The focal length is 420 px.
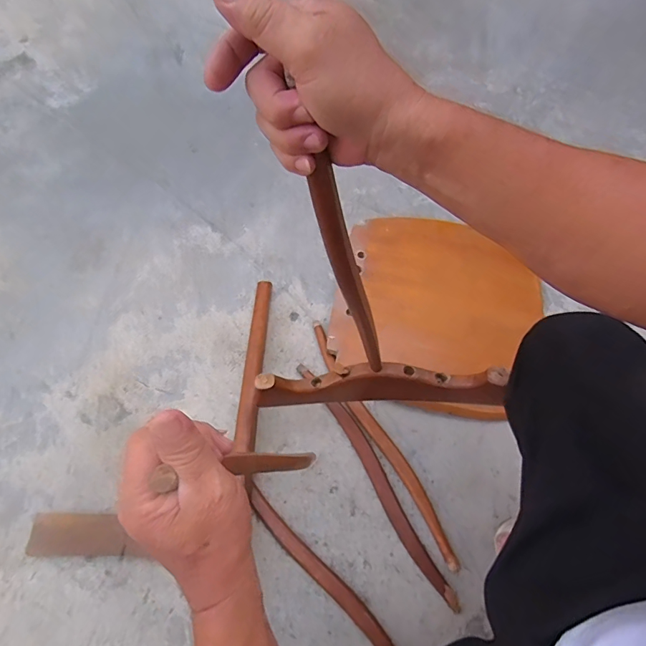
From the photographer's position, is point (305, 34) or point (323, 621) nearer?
point (305, 34)

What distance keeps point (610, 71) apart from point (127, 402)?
170.4 centimetres

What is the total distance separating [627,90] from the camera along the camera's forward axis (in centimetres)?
132.2

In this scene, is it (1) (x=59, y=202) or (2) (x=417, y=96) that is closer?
(2) (x=417, y=96)

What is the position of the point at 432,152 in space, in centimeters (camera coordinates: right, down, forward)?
(6.7, -10.4, 25.9)

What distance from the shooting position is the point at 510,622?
401 millimetres

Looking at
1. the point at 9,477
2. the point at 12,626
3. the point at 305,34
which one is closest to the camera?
the point at 305,34

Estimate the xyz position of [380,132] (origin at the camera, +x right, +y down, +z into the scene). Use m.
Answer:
(0.034, -0.113, 0.252)

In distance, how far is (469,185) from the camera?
26.8 cm

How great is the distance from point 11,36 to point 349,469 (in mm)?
1705

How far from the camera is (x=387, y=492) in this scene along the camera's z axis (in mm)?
721

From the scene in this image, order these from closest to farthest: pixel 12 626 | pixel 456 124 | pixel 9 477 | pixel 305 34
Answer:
pixel 305 34, pixel 456 124, pixel 12 626, pixel 9 477

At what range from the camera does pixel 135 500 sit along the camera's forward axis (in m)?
0.250

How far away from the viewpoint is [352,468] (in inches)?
29.48

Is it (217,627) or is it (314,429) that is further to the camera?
(314,429)

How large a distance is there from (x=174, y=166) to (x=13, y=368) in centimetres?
60.5

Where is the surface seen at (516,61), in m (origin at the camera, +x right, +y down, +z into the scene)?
(0.683, -0.923, 1.493)

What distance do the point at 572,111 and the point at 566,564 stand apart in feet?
4.358

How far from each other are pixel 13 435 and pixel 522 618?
84.8cm

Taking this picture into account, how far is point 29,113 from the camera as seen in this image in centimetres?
118.9

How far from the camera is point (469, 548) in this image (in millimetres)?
696

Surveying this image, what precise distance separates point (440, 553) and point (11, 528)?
71.2 centimetres

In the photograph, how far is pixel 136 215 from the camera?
1.027 m
